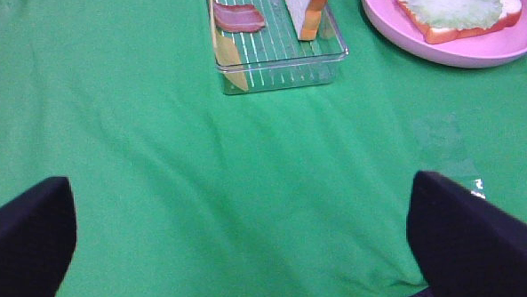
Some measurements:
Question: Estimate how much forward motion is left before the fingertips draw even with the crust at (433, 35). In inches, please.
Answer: 14.9

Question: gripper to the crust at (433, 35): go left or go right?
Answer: right

